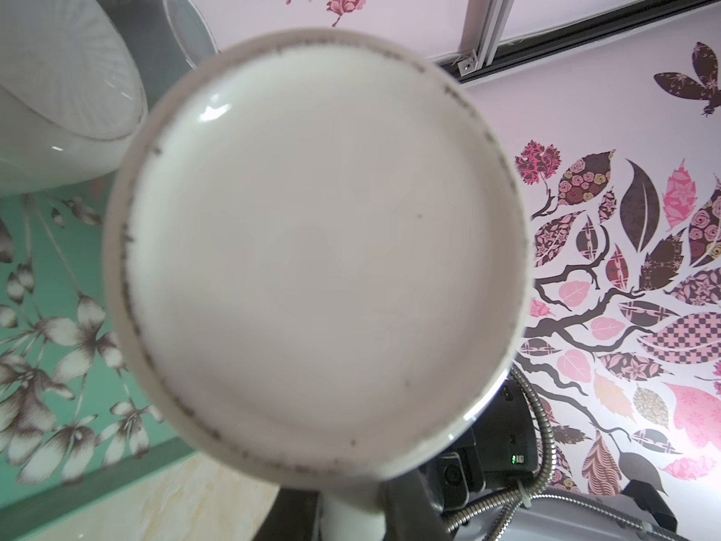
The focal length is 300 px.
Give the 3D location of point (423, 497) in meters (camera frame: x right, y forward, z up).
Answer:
(0.013, 0.065, -0.044)

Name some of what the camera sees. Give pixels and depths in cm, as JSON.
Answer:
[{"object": "handle", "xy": [353, 517], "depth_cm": 7.1}]

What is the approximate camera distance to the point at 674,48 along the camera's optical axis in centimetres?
59.1

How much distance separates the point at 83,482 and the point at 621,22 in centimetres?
99.1

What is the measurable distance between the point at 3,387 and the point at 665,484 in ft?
3.136

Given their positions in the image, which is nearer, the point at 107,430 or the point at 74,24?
the point at 74,24

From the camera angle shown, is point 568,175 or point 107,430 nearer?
point 107,430

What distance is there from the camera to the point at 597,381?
0.636 meters

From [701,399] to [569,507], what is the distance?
54.9cm

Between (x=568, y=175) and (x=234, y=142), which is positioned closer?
(x=234, y=142)

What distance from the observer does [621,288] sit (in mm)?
622

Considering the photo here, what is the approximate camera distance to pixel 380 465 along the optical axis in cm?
6.6

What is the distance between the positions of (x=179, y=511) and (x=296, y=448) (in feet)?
0.880

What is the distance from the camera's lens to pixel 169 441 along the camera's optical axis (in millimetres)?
242

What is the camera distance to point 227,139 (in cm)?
5.7

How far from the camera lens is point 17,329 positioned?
15.6 centimetres

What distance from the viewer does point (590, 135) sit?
62.3 centimetres

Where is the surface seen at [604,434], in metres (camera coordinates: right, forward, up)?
(0.483, 0.638, -0.306)
